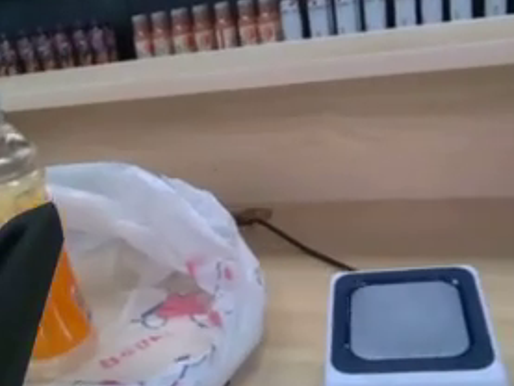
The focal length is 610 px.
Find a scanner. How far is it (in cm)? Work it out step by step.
Position in the image: (409, 366)
Opposite edges: (325, 368), (503, 368)
Apparent size = 503 − 325 = 178 px
True size ≈ 9.1 cm
Distance from the camera = focal length × true size / apparent size = 610 × 9.1 / 178 = 31.2 cm
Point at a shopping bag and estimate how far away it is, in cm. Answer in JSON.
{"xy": [130, 347], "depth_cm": 48.4}
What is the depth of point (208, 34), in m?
2.017
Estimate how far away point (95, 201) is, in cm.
52.0
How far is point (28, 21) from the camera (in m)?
2.299
